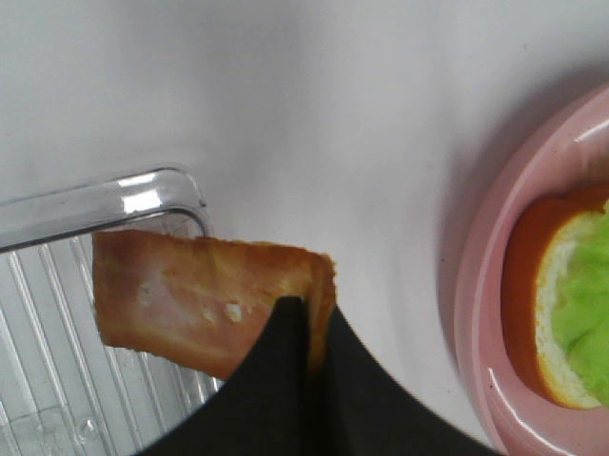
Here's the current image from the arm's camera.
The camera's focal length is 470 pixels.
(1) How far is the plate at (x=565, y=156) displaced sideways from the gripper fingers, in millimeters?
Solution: 118 millimeters right to line up with the plate at (x=565, y=156).
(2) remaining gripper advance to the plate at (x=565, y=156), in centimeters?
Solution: Estimated 10.1 centimeters.
